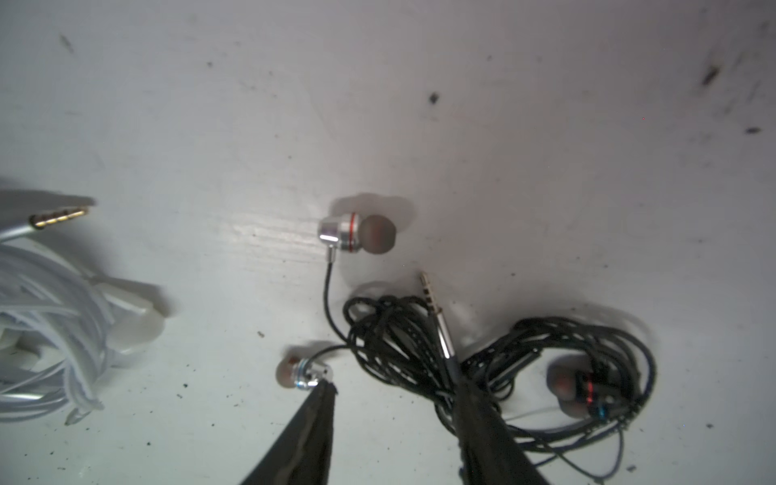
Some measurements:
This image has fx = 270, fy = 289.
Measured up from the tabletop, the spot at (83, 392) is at 0.019 m.
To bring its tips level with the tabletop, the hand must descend 0.021 m.
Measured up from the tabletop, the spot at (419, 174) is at 0.000 m.
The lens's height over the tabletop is 0.081 m.
